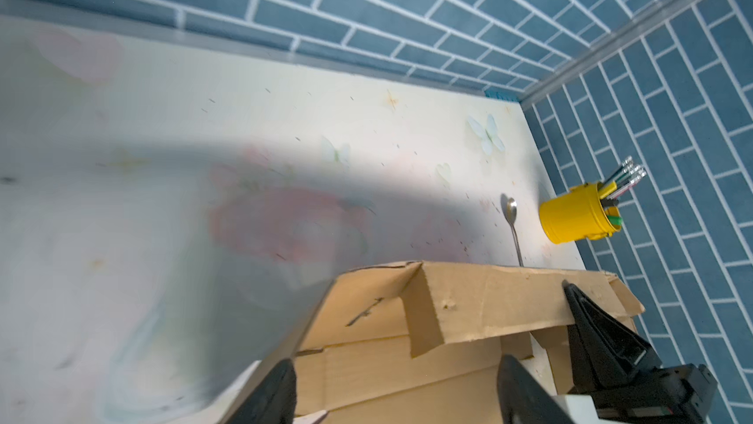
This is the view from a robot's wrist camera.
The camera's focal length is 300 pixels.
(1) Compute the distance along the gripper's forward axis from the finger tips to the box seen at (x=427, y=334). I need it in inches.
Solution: 2.9in more.
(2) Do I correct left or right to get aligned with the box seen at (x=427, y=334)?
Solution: Confirmed: right.
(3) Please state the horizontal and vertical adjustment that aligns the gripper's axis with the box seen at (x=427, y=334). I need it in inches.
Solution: The gripper should go 0.9in to the right and 2.9in down.
